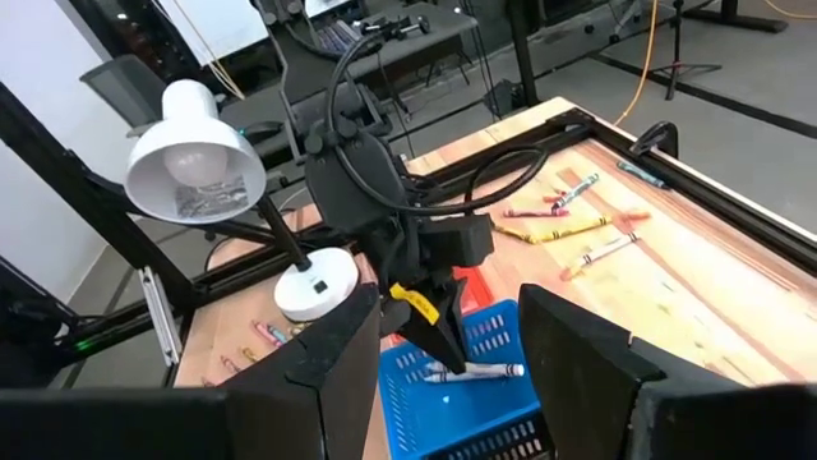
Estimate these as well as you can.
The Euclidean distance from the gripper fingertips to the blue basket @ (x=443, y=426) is 13 inches.
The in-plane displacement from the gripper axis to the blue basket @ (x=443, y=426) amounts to 1 inch to the right and 10 inches down.
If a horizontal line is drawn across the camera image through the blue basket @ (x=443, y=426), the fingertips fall above it.
